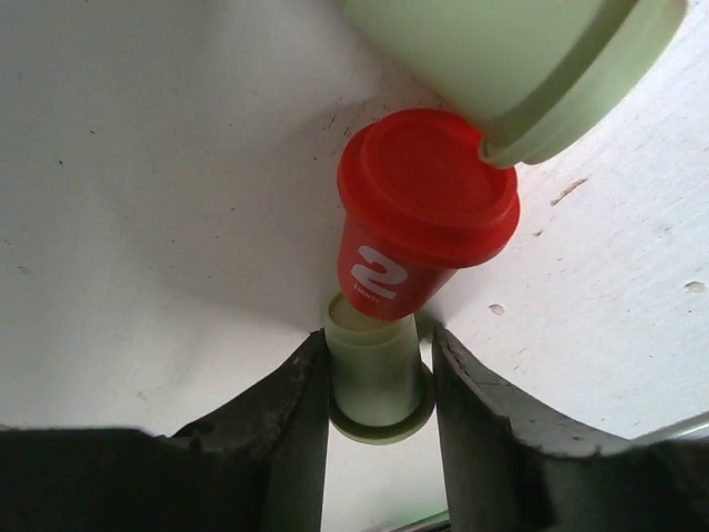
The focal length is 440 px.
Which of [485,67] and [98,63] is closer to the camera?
[485,67]

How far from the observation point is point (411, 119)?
0.284 ft

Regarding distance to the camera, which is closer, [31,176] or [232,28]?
[232,28]

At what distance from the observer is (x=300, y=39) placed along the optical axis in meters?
0.086

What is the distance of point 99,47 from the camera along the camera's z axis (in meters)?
0.092

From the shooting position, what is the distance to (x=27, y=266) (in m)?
0.146

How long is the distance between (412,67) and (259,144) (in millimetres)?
47

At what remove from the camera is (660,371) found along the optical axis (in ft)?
0.489

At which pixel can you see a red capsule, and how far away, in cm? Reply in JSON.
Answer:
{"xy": [427, 212], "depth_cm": 7.7}

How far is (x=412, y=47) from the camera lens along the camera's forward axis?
0.212 ft

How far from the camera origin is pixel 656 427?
0.572 ft

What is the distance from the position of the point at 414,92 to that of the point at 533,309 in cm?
7.8

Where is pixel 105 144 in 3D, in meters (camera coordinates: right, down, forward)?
(-0.063, -0.031, 0.108)

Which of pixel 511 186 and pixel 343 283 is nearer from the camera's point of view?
pixel 511 186

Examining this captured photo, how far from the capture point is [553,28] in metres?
0.054

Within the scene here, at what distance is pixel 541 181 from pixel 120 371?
7.28 inches

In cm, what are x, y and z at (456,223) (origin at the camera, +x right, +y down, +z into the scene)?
(1.8, -0.8, 7.7)

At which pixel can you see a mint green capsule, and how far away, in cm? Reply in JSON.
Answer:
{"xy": [377, 382], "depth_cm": 12.3}

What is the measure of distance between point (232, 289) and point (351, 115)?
0.074m
